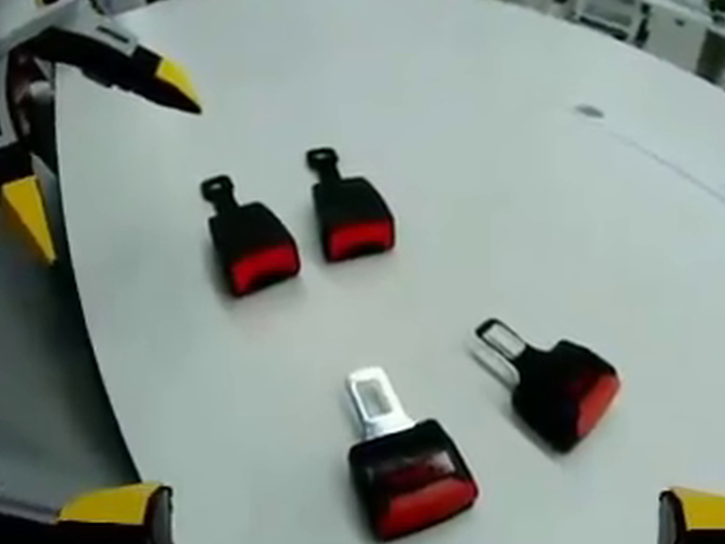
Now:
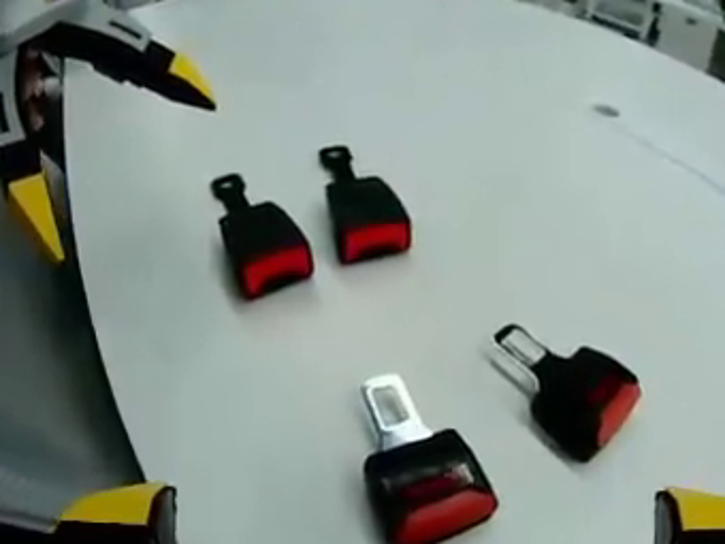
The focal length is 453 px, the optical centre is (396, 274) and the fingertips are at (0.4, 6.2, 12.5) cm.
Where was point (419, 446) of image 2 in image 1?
[401, 436]
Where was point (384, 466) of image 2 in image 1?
[368, 455]
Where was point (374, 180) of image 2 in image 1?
[359, 180]
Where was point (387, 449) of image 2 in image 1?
[370, 439]
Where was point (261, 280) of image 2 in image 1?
[249, 278]
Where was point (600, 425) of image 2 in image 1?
[579, 416]
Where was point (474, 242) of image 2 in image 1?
[457, 239]
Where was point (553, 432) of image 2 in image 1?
[534, 423]
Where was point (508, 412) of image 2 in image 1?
[490, 404]
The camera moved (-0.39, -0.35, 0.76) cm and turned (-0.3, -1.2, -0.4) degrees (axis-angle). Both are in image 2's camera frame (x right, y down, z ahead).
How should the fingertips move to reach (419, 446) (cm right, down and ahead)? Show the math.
In image 1: (401, 436)
Lens distortion: too large to triangulate
Estimated depth ≈ 19.5 cm
Right of the camera ≈ 1.0 cm
Down from the camera ≈ 7.8 cm
From the fingertips = (right, down, depth) − fingertips = (1.0, 7.8, 19.5) − (0.4, 6.2, 12.5) = (0.6, 1.6, 7.0) cm
Between the fingers? no
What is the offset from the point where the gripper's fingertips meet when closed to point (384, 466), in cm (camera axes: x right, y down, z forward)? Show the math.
In image 1: (368, 455)
Lens distortion: too large to triangulate
Estimated depth ≈ 18.9 cm
Right of the camera ≈ -0.5 cm
Down from the camera ≈ 8.5 cm
From the fingertips = (right, down, depth) − fingertips = (-0.5, 8.5, 18.9) − (0.4, 6.2, 12.5) = (-0.9, 2.3, 6.4) cm
Between the fingers? no
